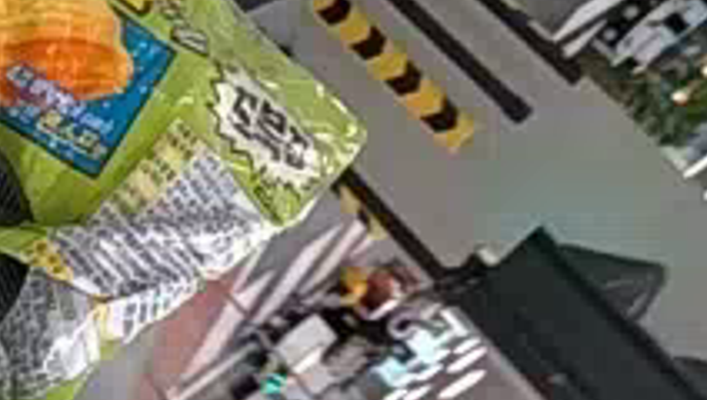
Question: Estimate depth: the spot at pixel (295, 5).
Options: 1.63 metres | 2.69 metres | 4.44 metres
Answer: 2.69 metres

Question: How far does the spot at pixel (601, 1) sit from the spot at pixel (361, 31)?
Options: 9.89 metres | 5.55 metres
Answer: 5.55 metres

Question: Of the two, the spot at pixel (595, 381) and the spot at pixel (605, 231), which one is farther back?
Options: the spot at pixel (605, 231) | the spot at pixel (595, 381)
Answer: the spot at pixel (605, 231)

Question: Find the distance between the spot at pixel (361, 31) and the camera.
Options: 5.89 metres | 2.69 metres
Answer: 2.69 metres

Question: Distance, the spot at pixel (368, 31) to the spot at pixel (295, 5)?
Options: 0.75 metres | 0.47 metres | 0.29 metres | 1.22 metres
Answer: 0.29 metres

Question: Give me the depth of the spot at pixel (601, 1).
Options: 14.95 metres | 7.55 metres | 10.62 metres
Answer: 7.55 metres

